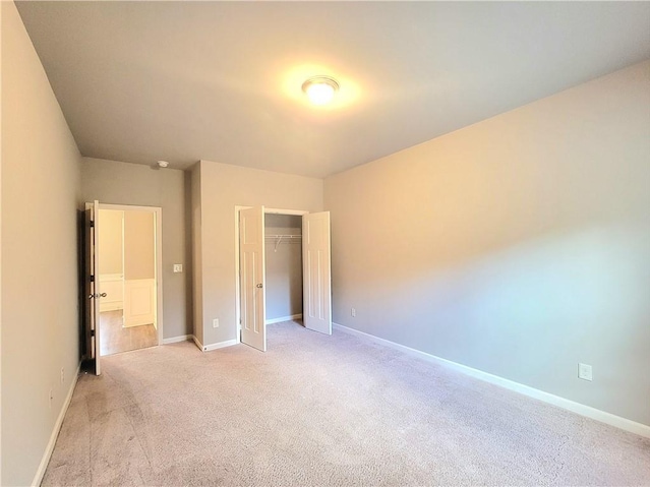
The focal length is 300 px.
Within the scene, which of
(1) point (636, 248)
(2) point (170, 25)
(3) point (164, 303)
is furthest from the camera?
(3) point (164, 303)

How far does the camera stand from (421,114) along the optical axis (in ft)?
9.17

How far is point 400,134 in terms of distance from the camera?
129 inches

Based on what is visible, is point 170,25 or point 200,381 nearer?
point 170,25

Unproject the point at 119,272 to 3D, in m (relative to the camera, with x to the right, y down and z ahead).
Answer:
(-4.83, 0.69, 6.95)

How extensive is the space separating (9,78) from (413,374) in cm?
374

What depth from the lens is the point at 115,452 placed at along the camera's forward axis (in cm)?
201

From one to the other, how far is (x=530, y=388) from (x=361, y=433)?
166 cm

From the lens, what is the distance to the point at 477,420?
233 centimetres

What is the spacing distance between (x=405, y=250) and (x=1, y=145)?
3529 millimetres

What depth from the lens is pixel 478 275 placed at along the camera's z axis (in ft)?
9.97

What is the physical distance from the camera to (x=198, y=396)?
2768 millimetres

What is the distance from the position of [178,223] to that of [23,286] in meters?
2.96

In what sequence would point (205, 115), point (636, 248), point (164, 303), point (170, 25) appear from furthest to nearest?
point (164, 303)
point (205, 115)
point (636, 248)
point (170, 25)

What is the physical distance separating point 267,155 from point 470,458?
3667mm

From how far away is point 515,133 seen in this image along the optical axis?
2736 mm

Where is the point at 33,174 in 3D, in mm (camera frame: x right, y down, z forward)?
(-1791, -425, 1817)

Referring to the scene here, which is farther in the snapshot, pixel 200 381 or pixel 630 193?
pixel 200 381

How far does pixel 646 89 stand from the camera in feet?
6.82

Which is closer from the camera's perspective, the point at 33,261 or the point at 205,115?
the point at 33,261

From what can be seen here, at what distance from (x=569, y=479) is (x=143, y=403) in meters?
3.19

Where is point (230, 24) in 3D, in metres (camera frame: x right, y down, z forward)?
(-0.53, -1.22, 1.65)

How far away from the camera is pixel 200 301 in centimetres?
410
